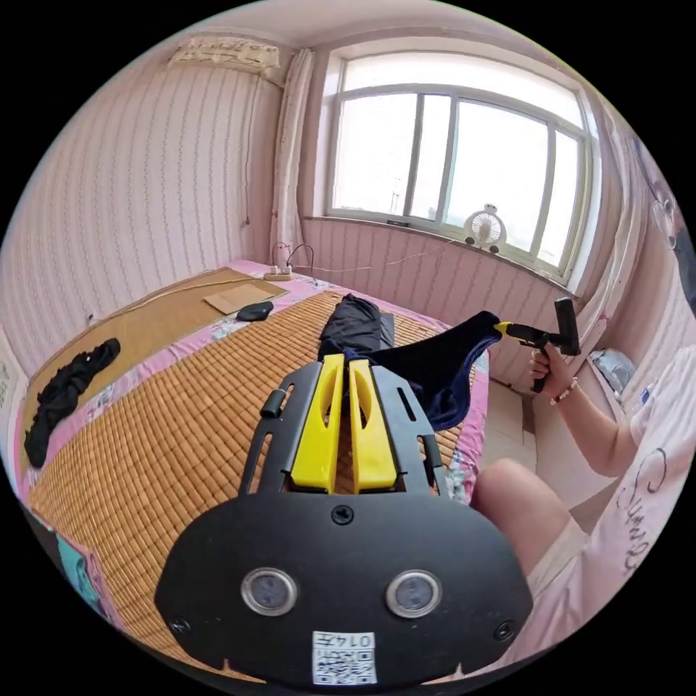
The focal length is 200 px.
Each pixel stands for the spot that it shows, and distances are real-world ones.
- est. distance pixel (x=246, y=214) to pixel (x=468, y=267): 2.00 m
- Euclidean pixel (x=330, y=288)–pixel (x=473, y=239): 1.06 m
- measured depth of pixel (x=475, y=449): 0.46 m
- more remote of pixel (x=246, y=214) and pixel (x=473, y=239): Pixel (x=246, y=214)
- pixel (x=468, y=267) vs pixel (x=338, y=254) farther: Pixel (x=338, y=254)
